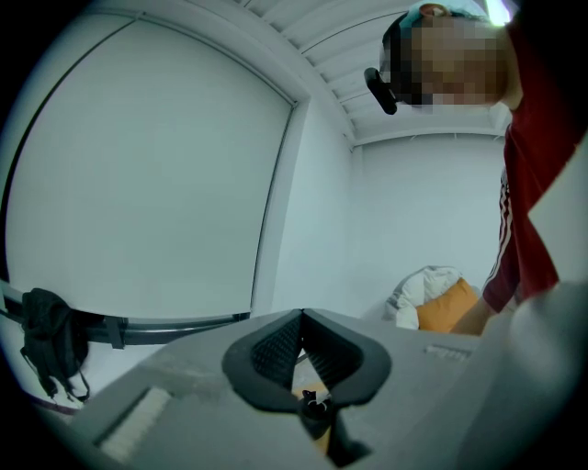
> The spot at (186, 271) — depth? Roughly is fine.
About 62 cm.
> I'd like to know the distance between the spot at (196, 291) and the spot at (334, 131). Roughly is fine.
My estimate is 197 cm.
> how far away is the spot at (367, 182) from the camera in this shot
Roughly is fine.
Roughly 160 cm from the viewpoint.
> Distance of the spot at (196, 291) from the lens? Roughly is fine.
65 cm.
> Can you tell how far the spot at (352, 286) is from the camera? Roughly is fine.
151 cm, roughly.
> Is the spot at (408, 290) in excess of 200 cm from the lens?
no
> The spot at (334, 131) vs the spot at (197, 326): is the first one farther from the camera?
yes
